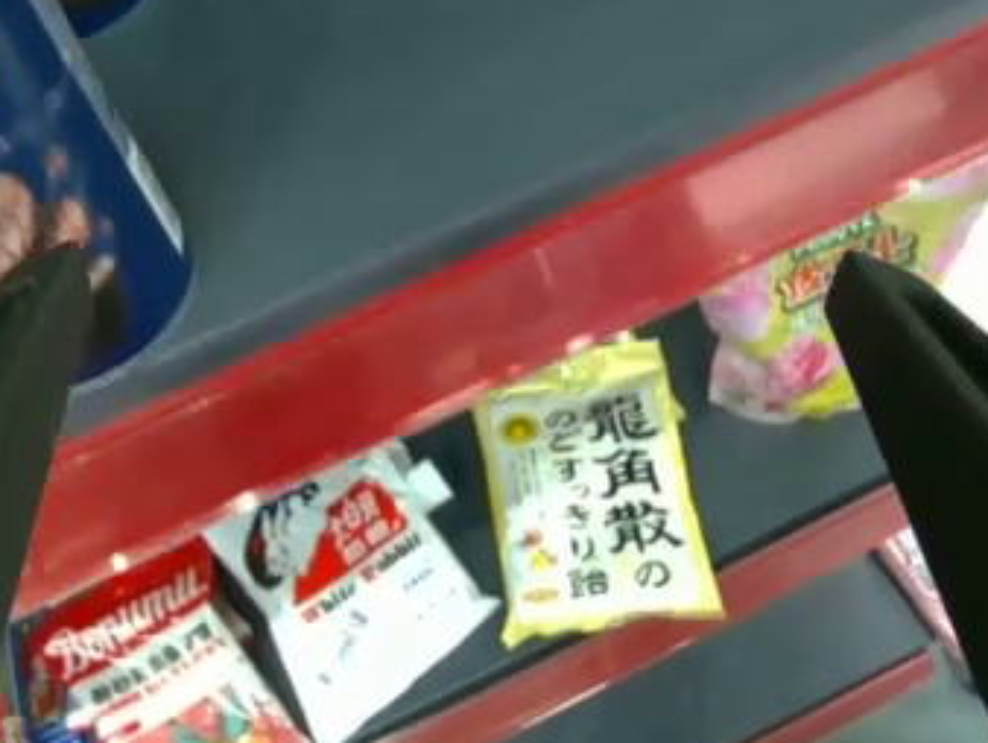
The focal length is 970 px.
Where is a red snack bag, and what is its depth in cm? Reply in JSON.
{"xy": [171, 700], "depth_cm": 58.5}
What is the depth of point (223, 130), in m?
0.285
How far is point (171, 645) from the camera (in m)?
0.591
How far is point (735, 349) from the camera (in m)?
0.594
